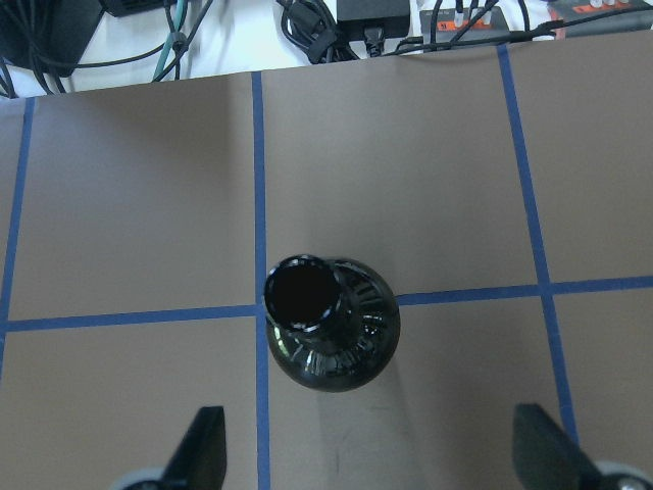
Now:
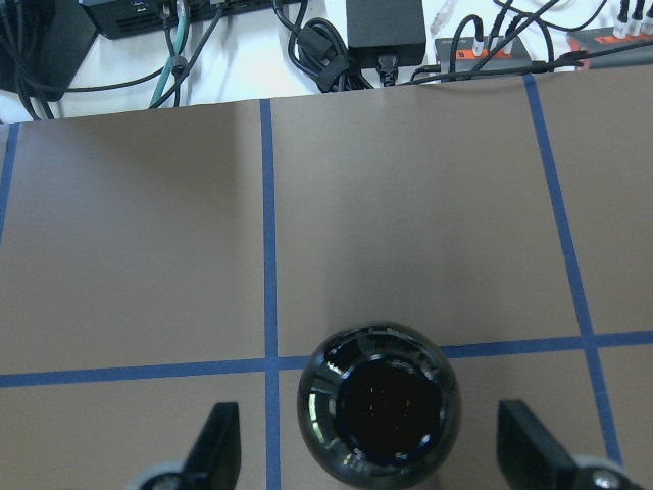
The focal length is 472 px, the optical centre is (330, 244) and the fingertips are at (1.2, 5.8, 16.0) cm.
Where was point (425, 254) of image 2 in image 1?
[400, 212]
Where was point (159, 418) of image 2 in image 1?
[164, 355]
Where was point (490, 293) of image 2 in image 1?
[457, 246]
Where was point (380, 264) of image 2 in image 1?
[358, 221]
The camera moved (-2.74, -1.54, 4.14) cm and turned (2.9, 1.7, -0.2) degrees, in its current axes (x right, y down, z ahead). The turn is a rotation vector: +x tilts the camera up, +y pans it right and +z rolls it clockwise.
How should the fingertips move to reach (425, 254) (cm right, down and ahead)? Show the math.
Match in image 1: (400, 212)
Lens distortion: small
Corrected for the turn = (400, 212) rotated by (-2.9, -1.7, 0.2) degrees = (386, 236)
Disparity in x = 386 - 425 = -39 px
Pixels from centre = 386 - 330 = 56 px
Depth = (focal length × move right - pixels from centre × move ahead) / disparity = (472 × (-2.74) - 56 × 4.14) / (-39) = (-1293.28 - 231.84) / (-39) = -1525.12 / (-39) = 39.1 cm
Right of the camera = (x - centre x) × depth / focal length = (425 - 330) × 39.1 / 472 = 7.9 cm
Down from the camera = (y - centre y) × depth / focal length = (254 - 244) × 39.1 / 472 = 0.8 cm
From the fingertips = (right, down, depth) - fingertips = (7.9, 0.8, 39.1) - (1.2, 5.8, 16.0) = (6.7, -5.0, 23.1) cm
Between the fingers? no
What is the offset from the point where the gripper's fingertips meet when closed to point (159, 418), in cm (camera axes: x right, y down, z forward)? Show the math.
Match in image 1: (164, 355)
Lens distortion: small
Corrected for the turn = (164, 355) rotated by (-2.9, -1.7, 0.2) degrees = (145, 381)
Disparity in y = 381 - 418 = -37 px
Pixels from centre = 381 - 244 = 137 px
Depth = (focal length × move down - pixels from centre × move ahead) / disparity = (472 × (-1.54) - 137 × 4.14) / (-37) = (-726.88 - 567.18) / (-37) = -1294.06 / (-37) = 35.0 cm
Right of the camera = (x - centre x) × depth / focal length = (159 - 330) × 35.0 / 472 = -12.7 cm
Down from the camera = (y - centre y) × depth / focal length = (418 - 244) × 35.0 / 472 = 12.9 cm
From the fingertips = (right, down, depth) - fingertips = (-12.7, 12.9, 35.0) - (1.2, 5.8, 16.0) = (-13.9, 7.1, 19.0) cm
Between the fingers? no
